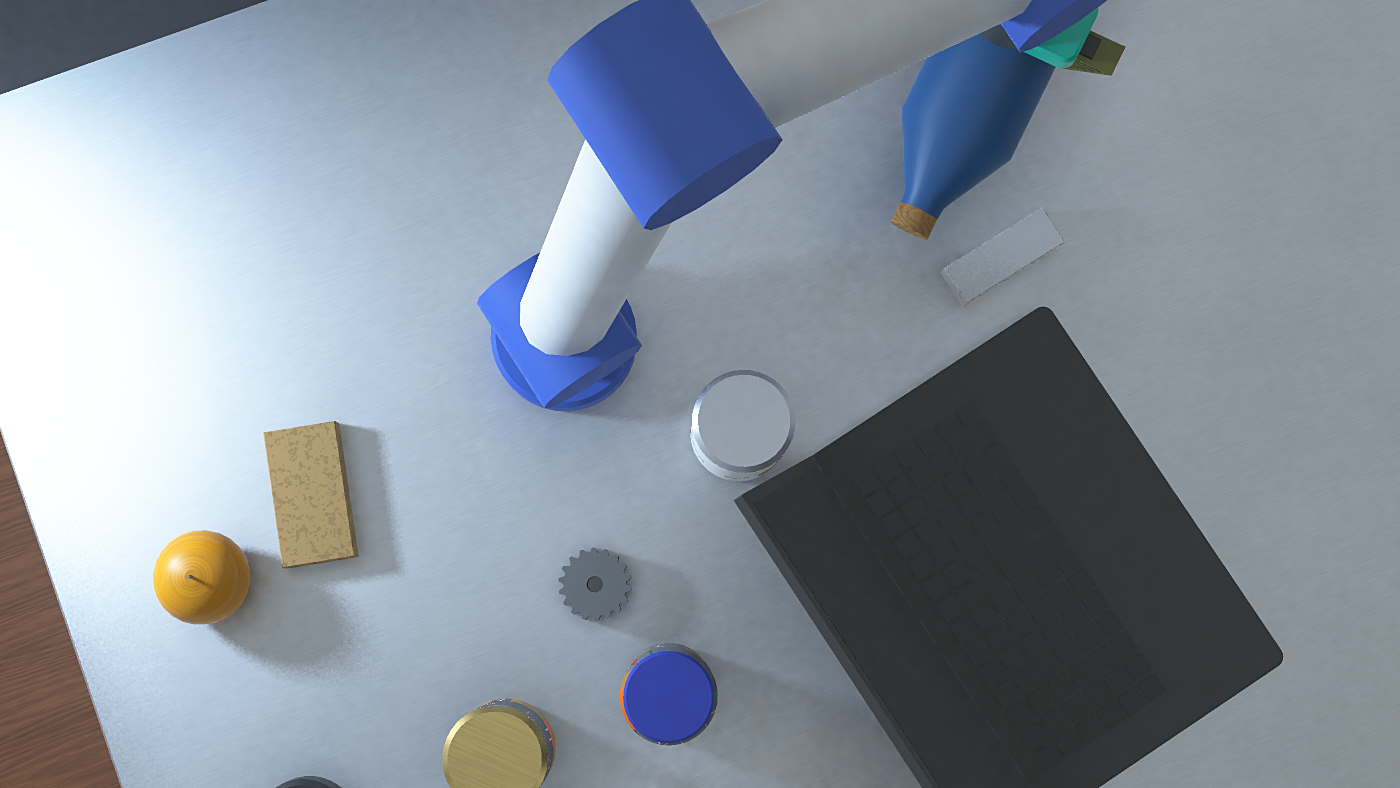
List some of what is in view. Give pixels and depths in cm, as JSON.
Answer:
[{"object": "bottle", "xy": [963, 124], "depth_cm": 142.8}, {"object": "laptop", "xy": [1011, 574], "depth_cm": 152.6}]

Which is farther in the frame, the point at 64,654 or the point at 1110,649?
the point at 64,654

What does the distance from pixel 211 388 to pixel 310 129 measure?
215mm

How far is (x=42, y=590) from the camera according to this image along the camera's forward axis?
2.352m

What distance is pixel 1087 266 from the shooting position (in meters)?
1.564

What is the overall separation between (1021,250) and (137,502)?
700 mm

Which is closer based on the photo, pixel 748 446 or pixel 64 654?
pixel 748 446

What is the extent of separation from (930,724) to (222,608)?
521 millimetres

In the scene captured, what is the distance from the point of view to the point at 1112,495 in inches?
60.41

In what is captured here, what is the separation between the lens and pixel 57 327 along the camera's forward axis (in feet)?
5.073

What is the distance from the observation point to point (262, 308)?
1.550 m

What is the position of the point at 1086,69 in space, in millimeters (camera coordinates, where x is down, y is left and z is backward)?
(-225, -268, -1400)

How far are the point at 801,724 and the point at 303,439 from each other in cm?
43.3

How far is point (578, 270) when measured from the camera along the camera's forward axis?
1222 mm

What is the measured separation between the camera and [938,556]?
1.526m

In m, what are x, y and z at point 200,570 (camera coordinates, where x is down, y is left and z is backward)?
(0.128, 0.363, -1.466)

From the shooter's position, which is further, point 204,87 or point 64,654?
point 64,654

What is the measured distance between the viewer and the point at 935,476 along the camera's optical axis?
1534 mm
